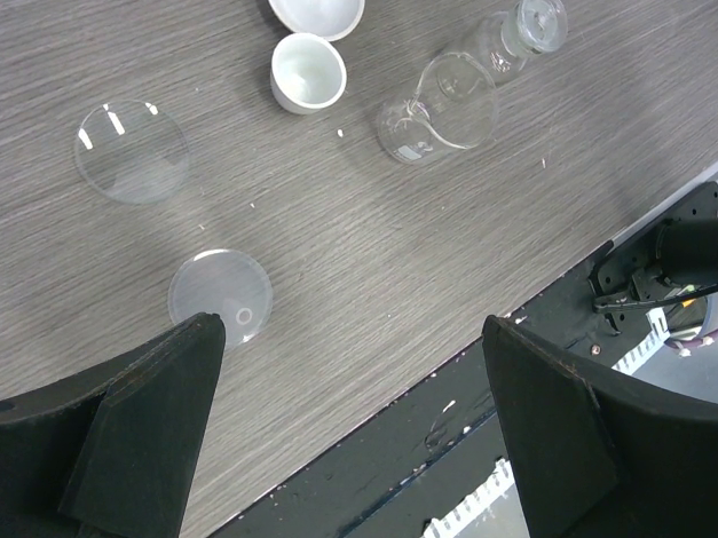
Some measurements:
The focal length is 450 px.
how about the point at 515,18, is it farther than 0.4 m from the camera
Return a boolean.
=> false
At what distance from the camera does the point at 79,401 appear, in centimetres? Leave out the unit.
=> 7.7
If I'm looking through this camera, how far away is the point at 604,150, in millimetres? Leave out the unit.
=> 414
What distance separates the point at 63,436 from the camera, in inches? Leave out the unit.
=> 2.7
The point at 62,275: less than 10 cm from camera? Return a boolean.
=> false
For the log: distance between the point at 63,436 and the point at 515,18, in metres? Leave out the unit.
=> 0.299
